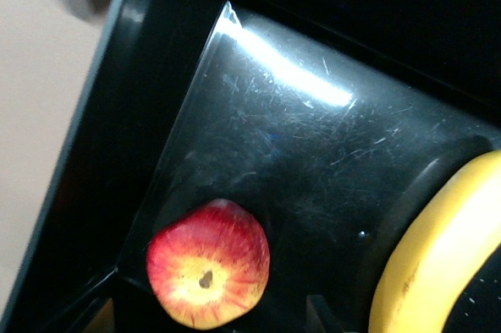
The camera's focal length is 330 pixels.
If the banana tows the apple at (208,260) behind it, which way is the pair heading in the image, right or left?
right
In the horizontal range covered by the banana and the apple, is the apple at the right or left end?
left
